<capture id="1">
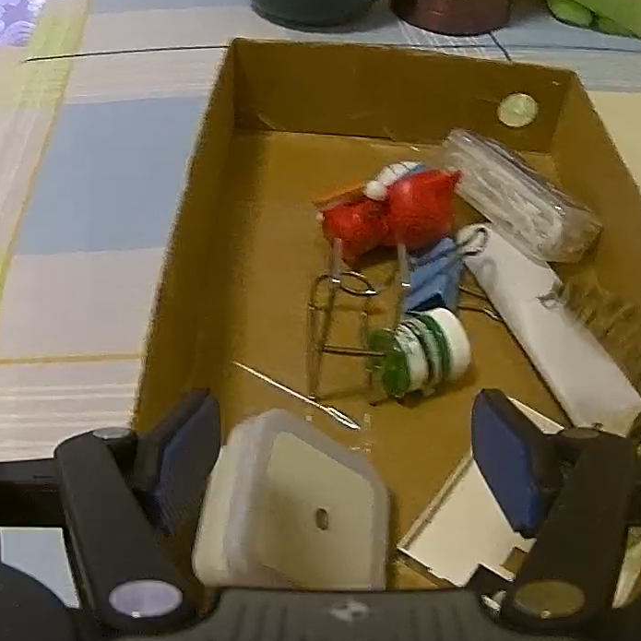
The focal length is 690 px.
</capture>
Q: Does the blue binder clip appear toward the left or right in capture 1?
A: right
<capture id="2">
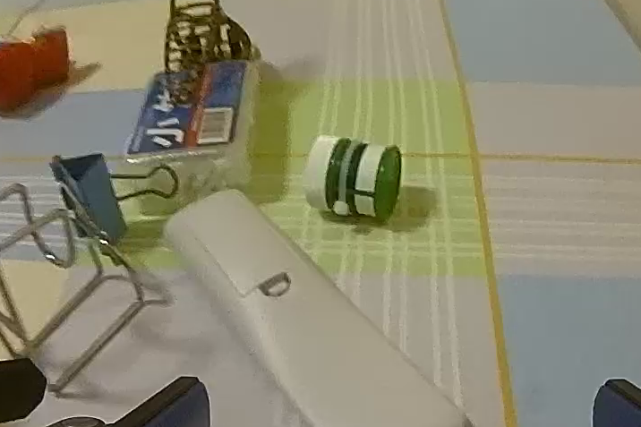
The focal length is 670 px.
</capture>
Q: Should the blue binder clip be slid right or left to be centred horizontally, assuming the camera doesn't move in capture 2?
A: right
